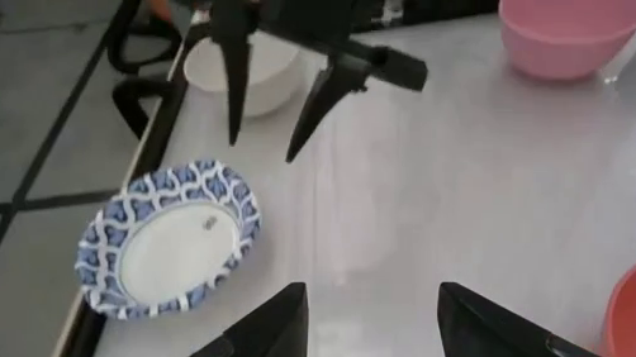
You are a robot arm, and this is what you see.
Which direction, right or left, gets the blue-patterned bowl seen at (171, 233) over to the pink bowl seen at (556, 51)?
Answer: Right
The direction from the blue-patterned bowl seen at (171, 233) to the pink bowl seen at (556, 51) in the image: down or up?
Answer: Up
